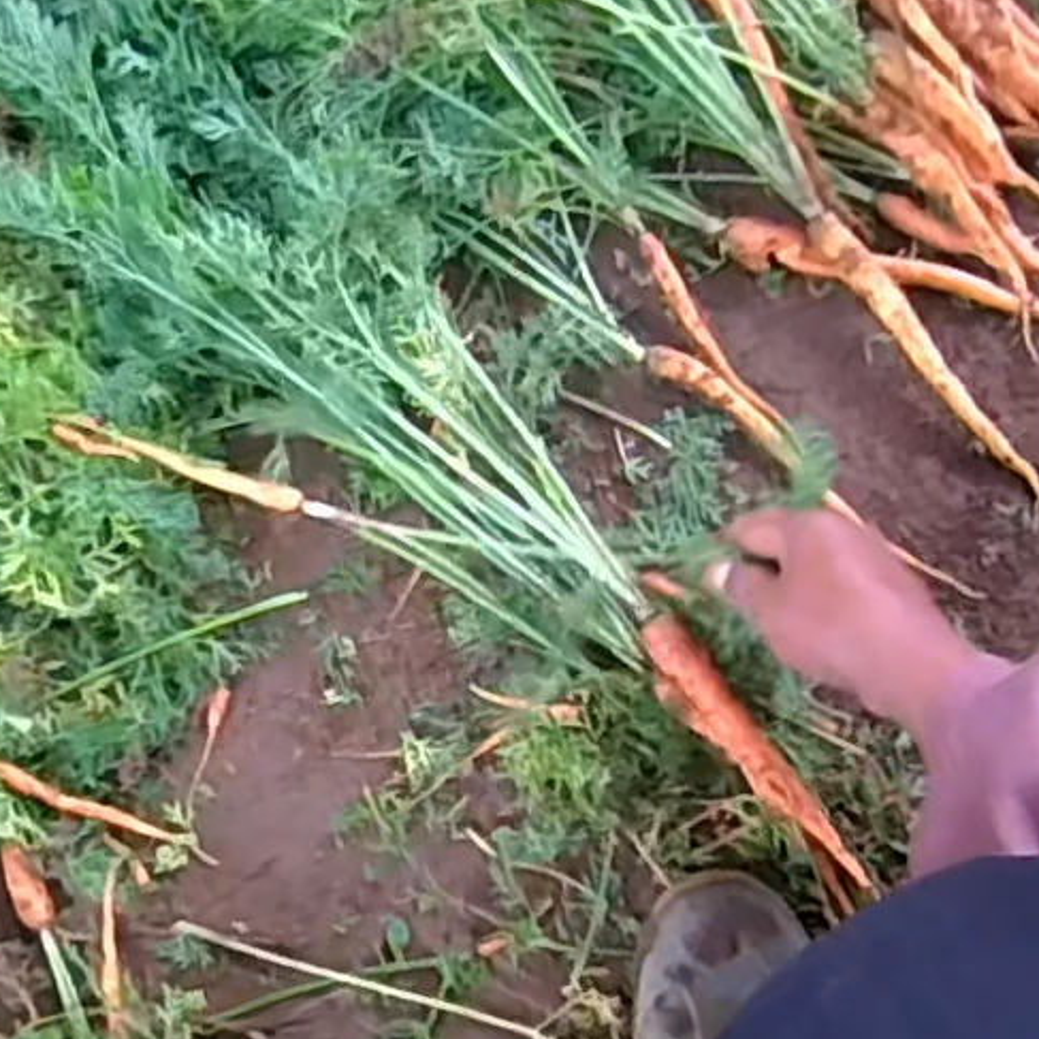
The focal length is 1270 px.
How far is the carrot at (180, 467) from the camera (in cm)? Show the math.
Endpoints: (52, 424), (301, 507)
True span ≈ 13.4 cm
Span in the image = √((301 − 52)² + (507 − 424)²) = 262 px
Depth = focal length × true span / span in the image = 1270 × 13.4 / 262 = 65.0 cm
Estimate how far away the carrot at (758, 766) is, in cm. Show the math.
Endpoints: (643, 624), (858, 903)
True span ≈ 17.2 cm
Span in the image = √((858 − 643)² + (903 − 624)²) = 352 px
Depth = focal length × true span / span in the image = 1270 × 17.2 / 352 = 62.1 cm
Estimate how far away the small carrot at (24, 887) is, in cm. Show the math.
Endpoints: (10, 842), (42, 931)
True span ≈ 4.8 cm
Span in the image = √((42 − 10)² + (931 − 842)²) = 95 px
Depth = focal length × true span / span in the image = 1270 × 4.8 / 95 = 64.2 cm
